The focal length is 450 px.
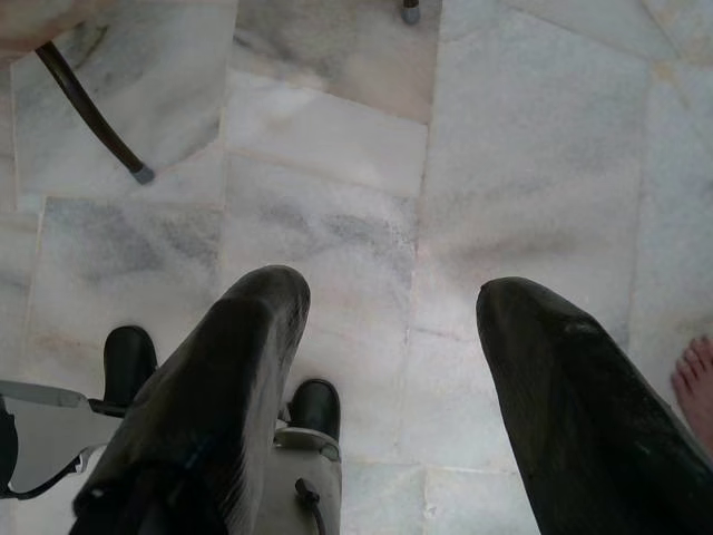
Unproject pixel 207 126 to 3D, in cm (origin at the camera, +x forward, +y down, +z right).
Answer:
(66.4, -20.7, -22.1)

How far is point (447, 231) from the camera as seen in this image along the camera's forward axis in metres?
0.651

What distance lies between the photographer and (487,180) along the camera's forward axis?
65.8 cm

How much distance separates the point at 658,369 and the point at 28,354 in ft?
2.988

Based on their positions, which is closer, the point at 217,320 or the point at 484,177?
the point at 217,320

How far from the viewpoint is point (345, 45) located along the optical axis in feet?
2.211

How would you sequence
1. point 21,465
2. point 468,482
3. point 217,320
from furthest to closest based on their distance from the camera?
point 468,482 > point 21,465 > point 217,320

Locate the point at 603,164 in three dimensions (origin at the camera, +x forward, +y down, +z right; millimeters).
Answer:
(665, -151, 370)

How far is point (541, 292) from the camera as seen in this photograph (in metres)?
0.086

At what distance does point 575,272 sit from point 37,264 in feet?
2.580

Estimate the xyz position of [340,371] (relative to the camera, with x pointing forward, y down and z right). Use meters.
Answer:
(0.634, 0.151, -0.022)

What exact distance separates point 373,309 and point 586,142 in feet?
1.335

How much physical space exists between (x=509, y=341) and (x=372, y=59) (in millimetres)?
672

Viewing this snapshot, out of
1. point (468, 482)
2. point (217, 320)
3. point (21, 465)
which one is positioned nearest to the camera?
point (217, 320)

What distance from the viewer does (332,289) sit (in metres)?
0.647

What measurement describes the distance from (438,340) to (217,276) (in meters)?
0.330

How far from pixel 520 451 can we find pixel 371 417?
0.578 metres

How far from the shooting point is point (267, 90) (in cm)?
66.9

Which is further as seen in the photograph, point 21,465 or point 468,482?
point 468,482

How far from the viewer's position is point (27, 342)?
643 mm

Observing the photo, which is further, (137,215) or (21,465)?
(137,215)

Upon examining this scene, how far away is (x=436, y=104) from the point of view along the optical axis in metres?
0.667

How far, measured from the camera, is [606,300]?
643 millimetres
